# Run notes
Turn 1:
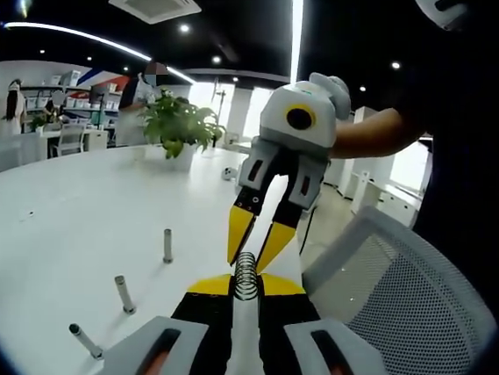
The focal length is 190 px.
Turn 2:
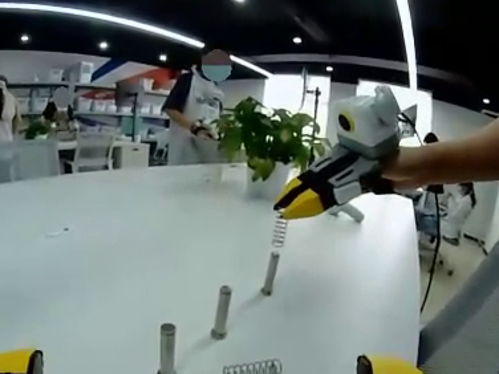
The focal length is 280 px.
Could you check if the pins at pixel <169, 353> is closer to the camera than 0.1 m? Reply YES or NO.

NO.

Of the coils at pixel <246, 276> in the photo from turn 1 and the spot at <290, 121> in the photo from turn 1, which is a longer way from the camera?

The spot at <290, 121> in the photo from turn 1.

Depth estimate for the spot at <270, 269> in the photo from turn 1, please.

Approximately 0.295 m.

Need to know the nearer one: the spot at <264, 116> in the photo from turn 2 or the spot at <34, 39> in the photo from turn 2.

The spot at <264, 116> in the photo from turn 2.

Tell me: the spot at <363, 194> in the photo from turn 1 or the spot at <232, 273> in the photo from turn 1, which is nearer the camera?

The spot at <232, 273> in the photo from turn 1.

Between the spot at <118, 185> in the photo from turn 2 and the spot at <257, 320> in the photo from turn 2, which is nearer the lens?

The spot at <257, 320> in the photo from turn 2.

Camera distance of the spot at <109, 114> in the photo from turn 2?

Approximately 4.598 m.

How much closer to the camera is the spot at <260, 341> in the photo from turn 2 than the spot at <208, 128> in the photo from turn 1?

0.566 m.

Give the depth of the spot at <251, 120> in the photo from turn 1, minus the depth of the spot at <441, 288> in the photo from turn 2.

3.036 m.

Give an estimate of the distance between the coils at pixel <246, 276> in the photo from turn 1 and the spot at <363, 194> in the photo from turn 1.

Approximately 4.083 m.

